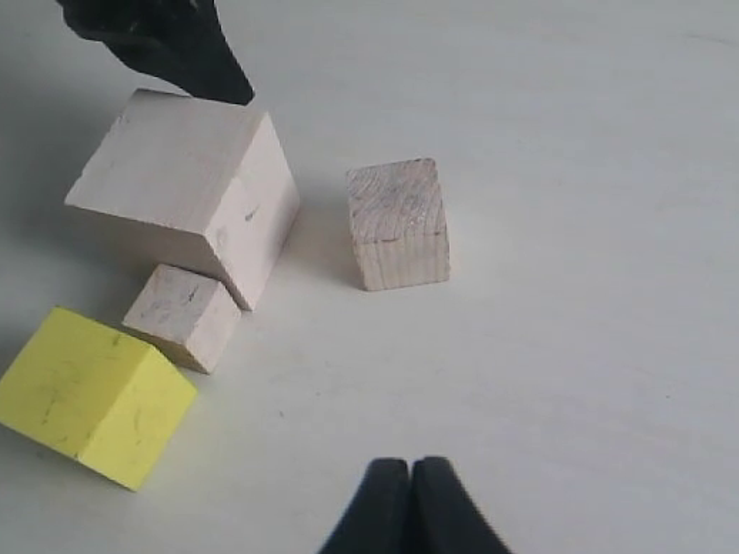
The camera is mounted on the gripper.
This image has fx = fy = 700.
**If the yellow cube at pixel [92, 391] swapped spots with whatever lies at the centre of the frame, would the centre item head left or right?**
left

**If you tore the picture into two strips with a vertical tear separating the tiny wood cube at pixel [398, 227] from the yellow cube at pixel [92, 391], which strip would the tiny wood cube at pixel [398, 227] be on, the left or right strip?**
right

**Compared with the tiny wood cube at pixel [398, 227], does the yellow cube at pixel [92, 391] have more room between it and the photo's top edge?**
yes

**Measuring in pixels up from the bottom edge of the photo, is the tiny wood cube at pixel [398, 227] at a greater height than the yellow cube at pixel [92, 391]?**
yes

